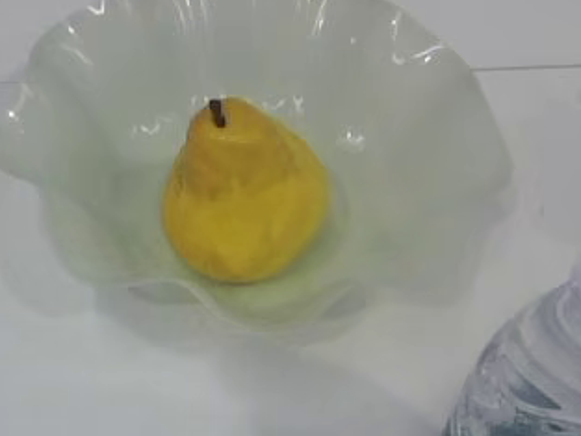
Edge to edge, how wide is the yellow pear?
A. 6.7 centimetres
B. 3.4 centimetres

A

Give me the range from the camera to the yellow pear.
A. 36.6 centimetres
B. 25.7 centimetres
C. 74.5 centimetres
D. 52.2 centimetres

A

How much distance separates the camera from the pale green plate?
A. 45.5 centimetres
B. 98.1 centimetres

A

